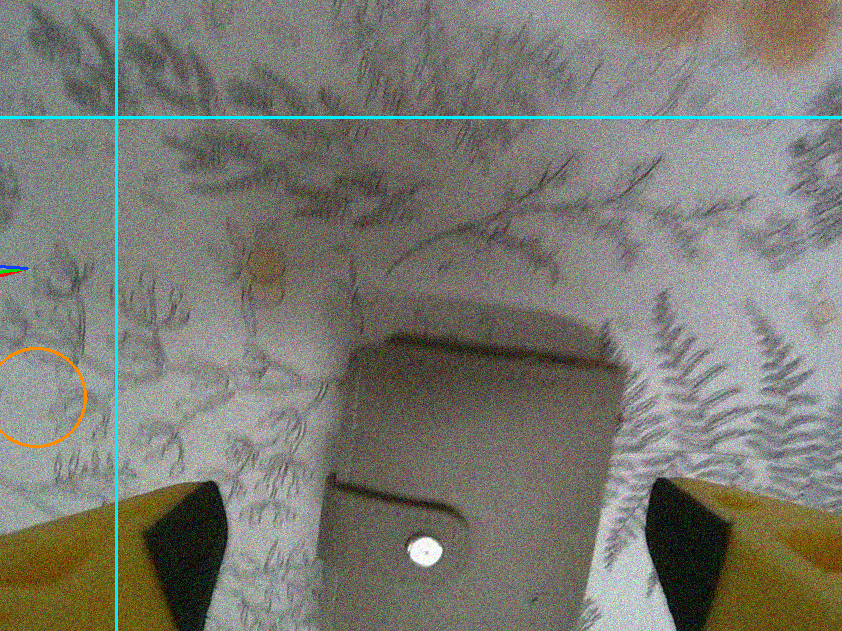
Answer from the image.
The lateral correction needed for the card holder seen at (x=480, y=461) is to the right.
